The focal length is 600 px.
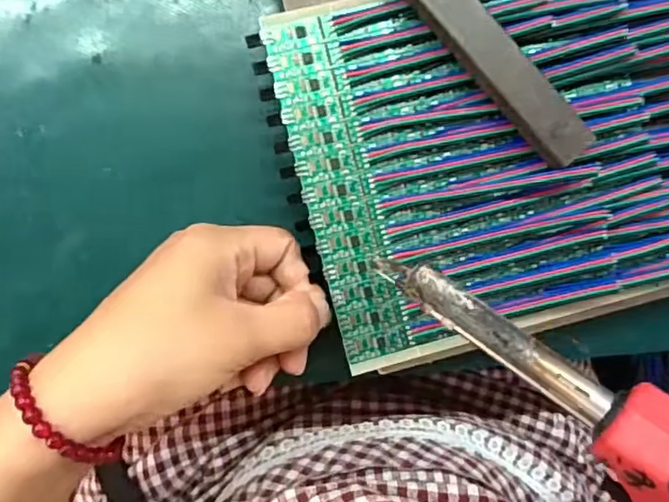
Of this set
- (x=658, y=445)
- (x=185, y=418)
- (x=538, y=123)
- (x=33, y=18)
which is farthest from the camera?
(x=185, y=418)

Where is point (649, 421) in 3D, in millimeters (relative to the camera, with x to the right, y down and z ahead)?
(102, 55, 187)

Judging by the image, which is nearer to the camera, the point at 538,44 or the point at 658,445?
the point at 658,445

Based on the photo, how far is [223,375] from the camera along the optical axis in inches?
9.18

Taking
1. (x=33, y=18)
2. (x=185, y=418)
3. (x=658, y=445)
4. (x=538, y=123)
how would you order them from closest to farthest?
(x=658, y=445) → (x=538, y=123) → (x=33, y=18) → (x=185, y=418)

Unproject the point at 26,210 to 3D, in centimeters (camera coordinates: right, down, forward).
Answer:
(-14.7, -2.0, 29.7)

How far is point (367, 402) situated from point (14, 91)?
10.82 inches

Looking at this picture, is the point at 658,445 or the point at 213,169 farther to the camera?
the point at 213,169

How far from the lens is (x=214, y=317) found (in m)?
0.232

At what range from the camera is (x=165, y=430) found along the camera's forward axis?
39.7 centimetres

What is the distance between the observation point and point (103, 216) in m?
0.297

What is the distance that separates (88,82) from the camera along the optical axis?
29.8 cm

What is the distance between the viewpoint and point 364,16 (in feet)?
0.886

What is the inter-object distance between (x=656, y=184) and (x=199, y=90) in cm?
22.4

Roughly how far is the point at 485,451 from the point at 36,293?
0.918 feet

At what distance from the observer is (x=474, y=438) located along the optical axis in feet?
1.266

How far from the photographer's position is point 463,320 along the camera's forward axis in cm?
22.2

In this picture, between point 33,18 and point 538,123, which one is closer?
point 538,123

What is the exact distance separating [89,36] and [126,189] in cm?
7.5

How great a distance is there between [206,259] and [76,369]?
0.061 metres

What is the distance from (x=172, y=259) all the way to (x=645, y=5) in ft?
0.790

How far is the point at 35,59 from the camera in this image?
0.296 meters

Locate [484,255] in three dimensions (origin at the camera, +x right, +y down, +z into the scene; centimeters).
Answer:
(7.1, 0.2, 27.7)
